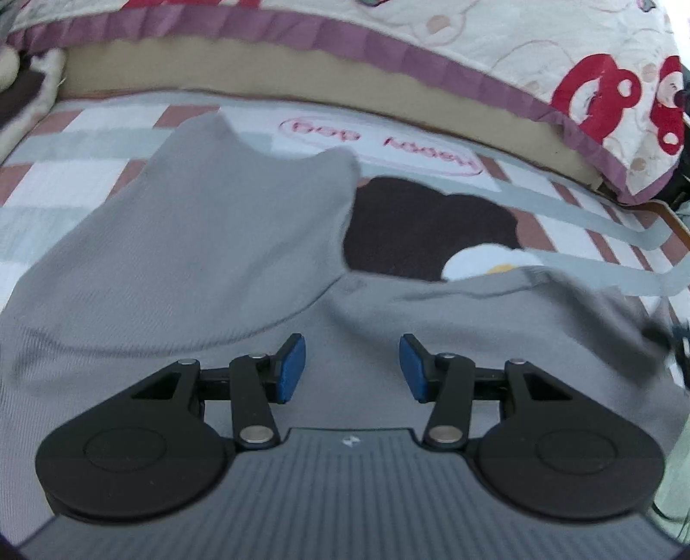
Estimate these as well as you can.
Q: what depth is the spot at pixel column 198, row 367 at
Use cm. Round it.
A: 9 cm
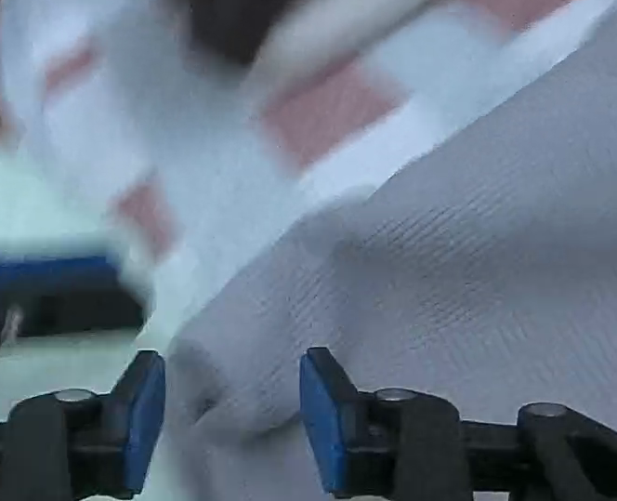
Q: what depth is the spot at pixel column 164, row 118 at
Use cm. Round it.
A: 42 cm
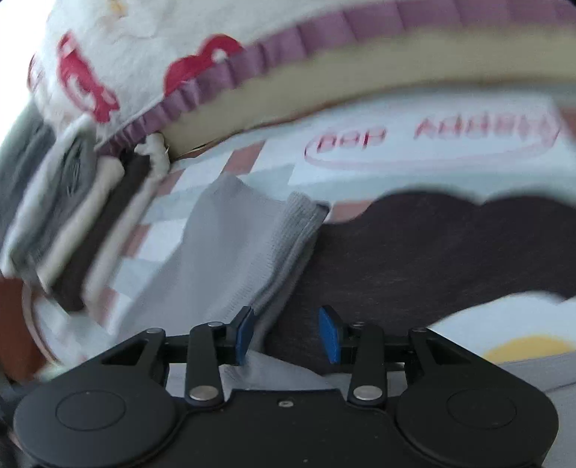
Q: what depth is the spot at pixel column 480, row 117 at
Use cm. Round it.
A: 21 cm
